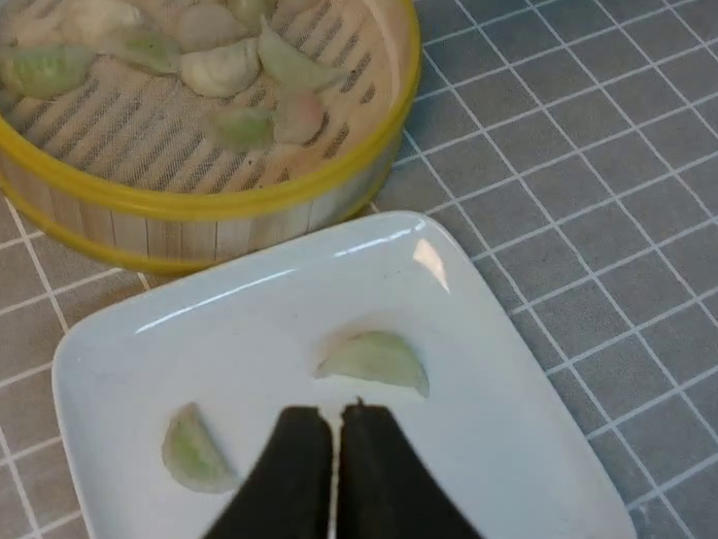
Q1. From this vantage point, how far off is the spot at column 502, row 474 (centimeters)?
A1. That's 47.6 cm.

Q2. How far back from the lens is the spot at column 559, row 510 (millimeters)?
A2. About 469 mm from the camera.

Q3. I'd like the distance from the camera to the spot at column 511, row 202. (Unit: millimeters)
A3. Estimated at 570 mm.

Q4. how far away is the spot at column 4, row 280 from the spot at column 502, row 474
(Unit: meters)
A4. It comes to 0.279 m.

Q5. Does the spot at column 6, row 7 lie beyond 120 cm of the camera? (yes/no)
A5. no

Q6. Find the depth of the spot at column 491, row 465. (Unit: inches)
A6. That's 18.8 in.

